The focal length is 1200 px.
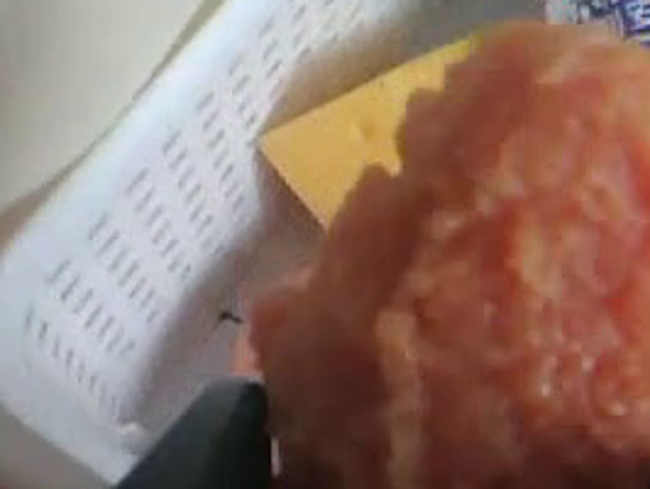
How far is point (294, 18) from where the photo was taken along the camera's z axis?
0.236 meters

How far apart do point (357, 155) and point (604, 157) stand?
0.143 m

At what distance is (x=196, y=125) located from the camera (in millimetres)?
223

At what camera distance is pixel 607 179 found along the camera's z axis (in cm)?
10.0

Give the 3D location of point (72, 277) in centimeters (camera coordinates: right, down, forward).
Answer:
(-4.2, 0.5, 21.0)

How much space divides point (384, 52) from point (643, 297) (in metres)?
0.202

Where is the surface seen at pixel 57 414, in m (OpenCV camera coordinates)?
(-0.040, 0.025, 0.189)

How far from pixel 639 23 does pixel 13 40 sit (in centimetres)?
13.4

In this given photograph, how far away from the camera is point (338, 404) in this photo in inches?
4.19

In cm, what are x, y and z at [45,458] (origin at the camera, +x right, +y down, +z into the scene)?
(-5.8, 4.4, 26.7)

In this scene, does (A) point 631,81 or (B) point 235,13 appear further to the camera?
(B) point 235,13

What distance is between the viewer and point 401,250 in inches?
4.06

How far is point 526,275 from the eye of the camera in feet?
0.322

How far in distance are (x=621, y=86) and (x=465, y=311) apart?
2.4cm

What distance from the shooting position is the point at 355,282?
10.7cm

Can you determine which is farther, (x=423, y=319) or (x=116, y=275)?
(x=116, y=275)

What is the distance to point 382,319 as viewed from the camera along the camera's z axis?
0.102m

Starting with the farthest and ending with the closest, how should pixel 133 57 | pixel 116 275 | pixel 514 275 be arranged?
pixel 116 275 > pixel 133 57 > pixel 514 275

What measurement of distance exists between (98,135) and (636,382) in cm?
13.0

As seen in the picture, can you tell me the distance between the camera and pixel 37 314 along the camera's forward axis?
0.203 metres

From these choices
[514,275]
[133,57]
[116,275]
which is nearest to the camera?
[514,275]

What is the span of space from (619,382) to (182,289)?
168mm
